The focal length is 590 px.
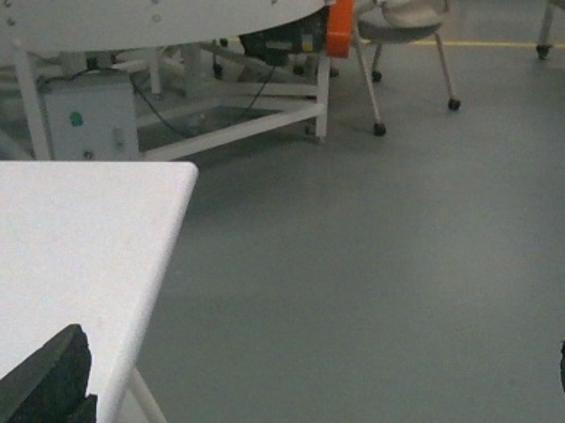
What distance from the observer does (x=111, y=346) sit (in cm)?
44.6

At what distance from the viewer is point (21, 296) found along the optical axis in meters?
0.496

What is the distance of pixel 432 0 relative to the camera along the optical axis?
248.5 cm

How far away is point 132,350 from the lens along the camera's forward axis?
45.0 centimetres

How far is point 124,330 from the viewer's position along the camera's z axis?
0.462m

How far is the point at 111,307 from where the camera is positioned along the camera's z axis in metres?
0.486

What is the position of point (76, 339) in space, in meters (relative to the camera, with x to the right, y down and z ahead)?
(-0.035, 0.022, 0.100)

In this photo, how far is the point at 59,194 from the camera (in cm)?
64.0

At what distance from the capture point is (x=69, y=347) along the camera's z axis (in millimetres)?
94

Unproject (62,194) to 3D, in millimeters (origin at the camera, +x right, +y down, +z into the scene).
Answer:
(-239, -18, 640)

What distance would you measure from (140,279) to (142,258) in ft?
0.100

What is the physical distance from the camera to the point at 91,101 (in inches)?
67.79

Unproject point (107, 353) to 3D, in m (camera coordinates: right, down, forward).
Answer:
(-0.129, 0.105, 0.438)
